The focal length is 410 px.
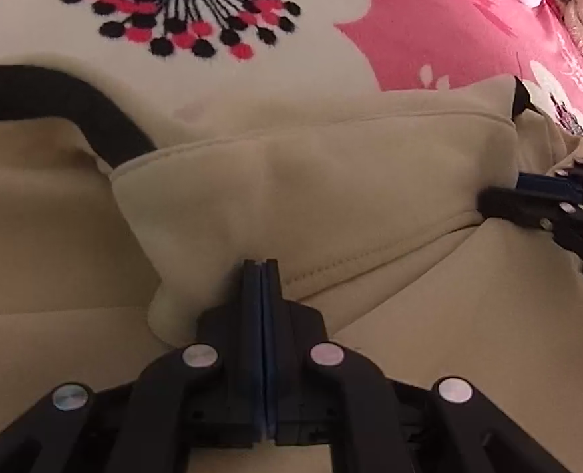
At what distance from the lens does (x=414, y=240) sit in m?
0.160

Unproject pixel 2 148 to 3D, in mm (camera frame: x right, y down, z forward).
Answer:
(-83, -23, 95)

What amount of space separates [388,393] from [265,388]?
24 millimetres

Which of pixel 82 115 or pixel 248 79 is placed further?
pixel 248 79

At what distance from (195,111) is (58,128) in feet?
0.174

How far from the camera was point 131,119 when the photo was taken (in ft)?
0.334

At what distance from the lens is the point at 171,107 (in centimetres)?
13.6

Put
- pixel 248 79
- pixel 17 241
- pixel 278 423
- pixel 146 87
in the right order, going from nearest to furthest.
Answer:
pixel 278 423, pixel 17 241, pixel 146 87, pixel 248 79

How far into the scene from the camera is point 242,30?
16.6 cm

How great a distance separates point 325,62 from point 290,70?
0.94 inches

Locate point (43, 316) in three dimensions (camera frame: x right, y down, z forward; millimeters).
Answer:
(-66, 24, 95)

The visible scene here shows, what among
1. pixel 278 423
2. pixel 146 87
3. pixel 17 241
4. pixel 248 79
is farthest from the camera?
pixel 248 79

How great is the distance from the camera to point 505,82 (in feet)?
0.651

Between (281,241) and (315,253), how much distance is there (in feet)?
0.047

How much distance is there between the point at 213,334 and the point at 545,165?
0.262m

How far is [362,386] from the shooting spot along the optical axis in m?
0.073

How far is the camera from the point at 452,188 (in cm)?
17.3

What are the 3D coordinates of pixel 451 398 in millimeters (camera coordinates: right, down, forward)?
(31, 32, 70)

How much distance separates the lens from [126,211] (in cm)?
10.0

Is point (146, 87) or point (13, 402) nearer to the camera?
point (13, 402)

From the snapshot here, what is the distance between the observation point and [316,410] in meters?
0.073

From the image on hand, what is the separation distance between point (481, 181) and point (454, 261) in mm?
49

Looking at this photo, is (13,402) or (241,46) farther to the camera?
(241,46)
